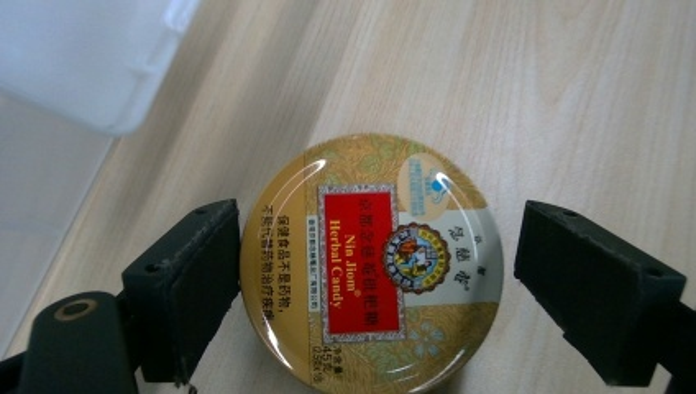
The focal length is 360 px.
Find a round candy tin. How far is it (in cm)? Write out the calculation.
Position in the image: (373, 253)
Edges: (242, 264), (501, 264)
Size in pixels = 501 - 242 = 259 px
Real size ~ 6.7 cm
Distance from the camera = focal length * real size / size in pixels = 360 * 6.7 / 259 = 9.3 cm
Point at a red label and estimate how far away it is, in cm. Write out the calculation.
Position in the image: (361, 291)
Edges: (357, 194), (364, 332)
Size in pixels = sqrt((364 - 357)**2 + (332 - 194)**2) = 138 px
Real size ~ 3.6 cm
Distance from the camera = focal length * real size / size in pixels = 360 * 3.6 / 138 = 9.4 cm
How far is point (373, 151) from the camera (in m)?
0.10
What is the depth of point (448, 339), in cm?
9.1
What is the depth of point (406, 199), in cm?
9.8
